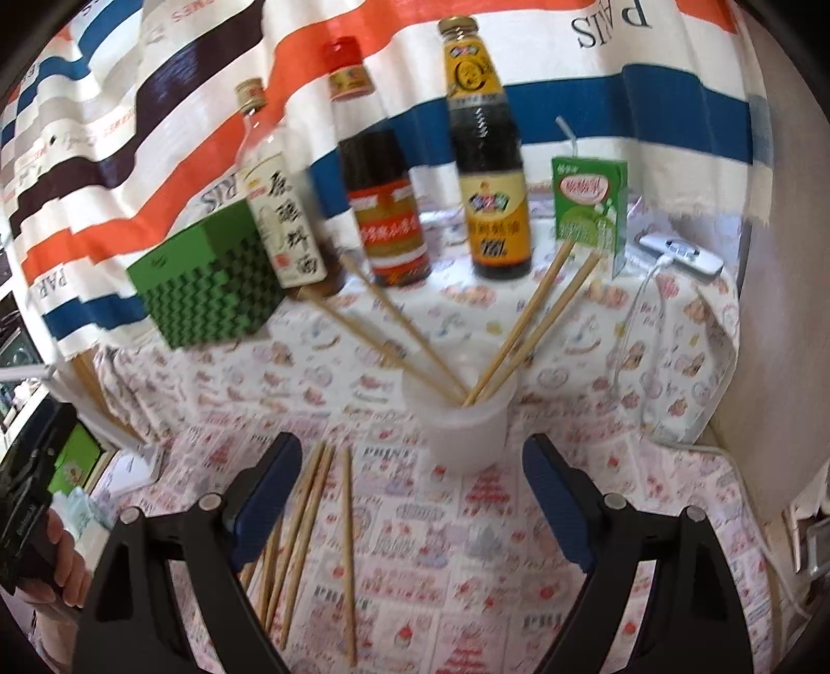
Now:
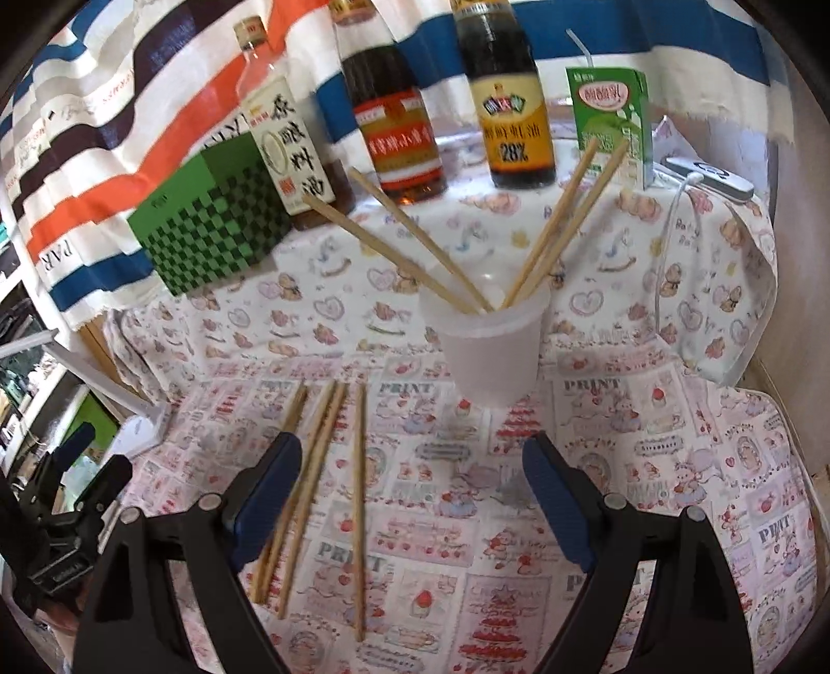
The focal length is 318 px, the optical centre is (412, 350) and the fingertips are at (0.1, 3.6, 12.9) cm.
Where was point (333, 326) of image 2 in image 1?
[322, 391]
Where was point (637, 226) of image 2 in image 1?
[604, 312]
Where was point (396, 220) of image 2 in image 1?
[382, 306]
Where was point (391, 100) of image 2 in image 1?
[383, 190]
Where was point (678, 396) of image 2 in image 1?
[631, 464]
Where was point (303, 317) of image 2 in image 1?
[294, 380]
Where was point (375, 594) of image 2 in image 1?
[364, 629]
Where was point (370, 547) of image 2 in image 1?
[359, 590]
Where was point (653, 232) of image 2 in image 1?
[619, 316]
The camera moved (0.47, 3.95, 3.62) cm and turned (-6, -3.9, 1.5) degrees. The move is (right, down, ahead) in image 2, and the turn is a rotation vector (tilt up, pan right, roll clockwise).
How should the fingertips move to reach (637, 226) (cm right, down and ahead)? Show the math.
Match in image 1: (604, 312)
Lens distortion: too large to triangulate
Estimated depth: about 20.4 cm
Right of the camera: about 19.0 cm
Down from the camera: about -10.5 cm
Offset = (right, down, depth) - fingertips = (19.0, -10.5, 20.4) - (0.1, 3.6, 12.9) = (18.9, -14.1, 7.5) cm
Would closing now pinch that exact spot? no
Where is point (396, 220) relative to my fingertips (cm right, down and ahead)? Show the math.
Match in image 1: (382, 306)
Lens distortion: too large to triangulate
Estimated depth: about 25.3 cm
Right of the camera: about -1.4 cm
Down from the camera: about -10.9 cm
Offset = (right, down, depth) - fingertips = (-1.4, -10.9, 25.3) - (0.1, 3.6, 12.9) = (-1.5, -14.5, 12.4) cm
Would closing now pinch that exact spot? no
